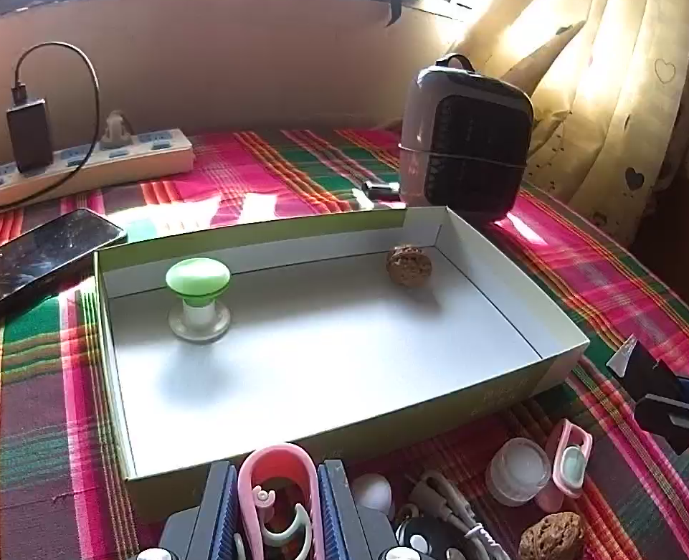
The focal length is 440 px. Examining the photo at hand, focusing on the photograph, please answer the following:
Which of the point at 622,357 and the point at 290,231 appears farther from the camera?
the point at 290,231

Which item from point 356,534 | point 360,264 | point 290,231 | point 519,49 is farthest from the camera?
point 519,49

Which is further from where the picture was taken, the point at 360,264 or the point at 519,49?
the point at 519,49

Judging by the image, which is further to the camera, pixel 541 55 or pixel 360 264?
pixel 541 55

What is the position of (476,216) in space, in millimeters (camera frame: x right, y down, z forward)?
(118, -60, 384)

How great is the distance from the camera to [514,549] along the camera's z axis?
0.15 metres

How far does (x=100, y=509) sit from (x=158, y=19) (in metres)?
0.53

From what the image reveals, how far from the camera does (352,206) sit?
378 mm

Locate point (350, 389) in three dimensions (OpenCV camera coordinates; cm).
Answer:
(0.4, 5.3, 21.0)

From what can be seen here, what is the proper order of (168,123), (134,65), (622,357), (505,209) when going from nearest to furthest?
1. (622,357)
2. (505,209)
3. (134,65)
4. (168,123)

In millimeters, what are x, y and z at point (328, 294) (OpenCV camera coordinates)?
(-10, 9, 268)

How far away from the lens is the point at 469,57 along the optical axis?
1.877 ft

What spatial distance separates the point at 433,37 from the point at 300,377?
23.82 inches

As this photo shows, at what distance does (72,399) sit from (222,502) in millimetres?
132

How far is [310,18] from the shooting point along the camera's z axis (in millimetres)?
522

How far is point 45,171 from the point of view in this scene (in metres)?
0.34

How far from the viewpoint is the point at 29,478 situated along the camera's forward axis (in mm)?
137

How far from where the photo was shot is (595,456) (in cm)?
20.3

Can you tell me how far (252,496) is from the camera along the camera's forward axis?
10.2 cm

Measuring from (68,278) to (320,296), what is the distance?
16.3cm

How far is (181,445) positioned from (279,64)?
0.52m

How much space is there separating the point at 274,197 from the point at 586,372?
277 millimetres

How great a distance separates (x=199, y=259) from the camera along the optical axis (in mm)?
226
